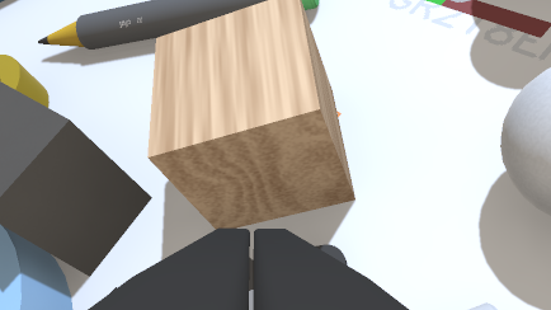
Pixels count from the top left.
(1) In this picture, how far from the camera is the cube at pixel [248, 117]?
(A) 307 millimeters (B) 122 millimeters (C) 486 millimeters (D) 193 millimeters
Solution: B
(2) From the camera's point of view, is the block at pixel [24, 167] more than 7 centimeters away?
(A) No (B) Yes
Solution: B
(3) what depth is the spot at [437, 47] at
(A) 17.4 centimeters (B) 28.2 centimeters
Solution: A
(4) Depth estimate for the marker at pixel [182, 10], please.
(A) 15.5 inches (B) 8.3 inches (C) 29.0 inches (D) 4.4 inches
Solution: B
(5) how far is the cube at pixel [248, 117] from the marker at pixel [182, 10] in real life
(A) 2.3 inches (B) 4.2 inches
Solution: B
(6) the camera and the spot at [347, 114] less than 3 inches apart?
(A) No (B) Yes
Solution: A
